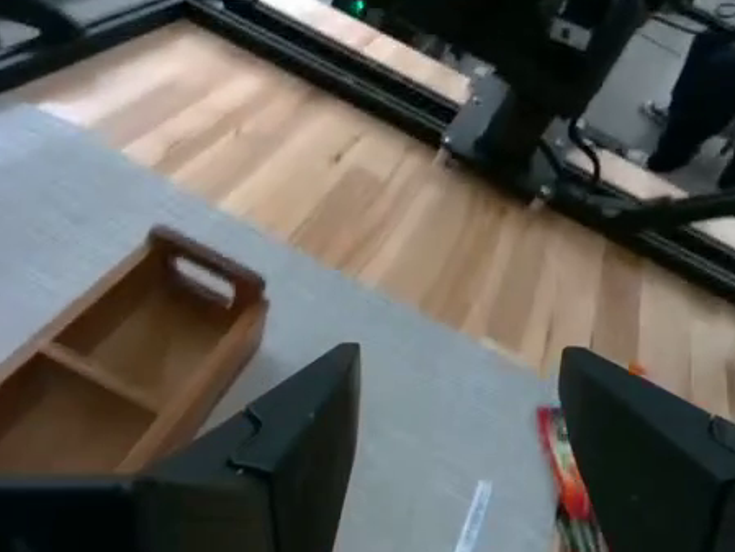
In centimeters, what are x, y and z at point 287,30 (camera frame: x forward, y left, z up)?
(59.7, 8.7, 27.0)

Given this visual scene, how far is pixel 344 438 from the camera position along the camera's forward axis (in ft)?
0.29

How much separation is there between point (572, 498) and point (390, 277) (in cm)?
20.2

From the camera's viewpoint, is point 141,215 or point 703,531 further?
point 141,215

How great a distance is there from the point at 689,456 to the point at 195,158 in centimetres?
44.0

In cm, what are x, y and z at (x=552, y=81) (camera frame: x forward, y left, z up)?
(29.5, -10.6, 11.2)

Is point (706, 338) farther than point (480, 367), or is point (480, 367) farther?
point (706, 338)

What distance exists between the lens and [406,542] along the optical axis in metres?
0.29

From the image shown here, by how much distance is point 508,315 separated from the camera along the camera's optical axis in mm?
422

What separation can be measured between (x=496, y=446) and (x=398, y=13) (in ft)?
0.87

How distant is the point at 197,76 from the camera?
521 millimetres

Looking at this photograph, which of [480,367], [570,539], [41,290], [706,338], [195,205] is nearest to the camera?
[570,539]

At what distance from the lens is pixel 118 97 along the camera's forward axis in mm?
469

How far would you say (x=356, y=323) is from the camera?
37.7 cm

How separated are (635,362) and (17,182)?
1.581 feet

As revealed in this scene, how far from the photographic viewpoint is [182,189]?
417 millimetres

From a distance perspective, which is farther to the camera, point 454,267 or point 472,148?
point 472,148

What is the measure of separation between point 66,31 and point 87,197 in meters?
0.18

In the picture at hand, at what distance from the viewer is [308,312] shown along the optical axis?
373 mm

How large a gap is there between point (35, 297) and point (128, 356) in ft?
0.24

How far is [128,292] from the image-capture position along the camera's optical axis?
30.3cm

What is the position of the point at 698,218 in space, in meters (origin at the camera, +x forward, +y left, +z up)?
(0.480, -0.319, 0.055)

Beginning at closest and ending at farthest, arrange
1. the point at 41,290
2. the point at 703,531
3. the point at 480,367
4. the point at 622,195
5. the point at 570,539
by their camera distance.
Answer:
1. the point at 703,531
2. the point at 570,539
3. the point at 41,290
4. the point at 480,367
5. the point at 622,195
